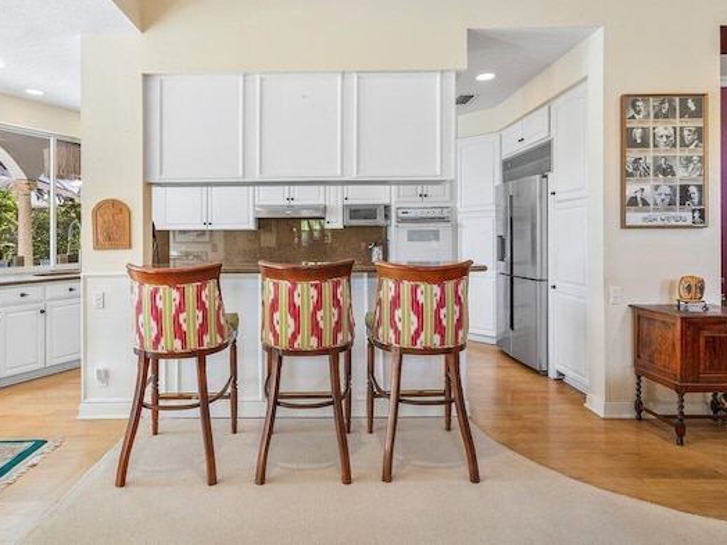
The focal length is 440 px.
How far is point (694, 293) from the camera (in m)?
2.79
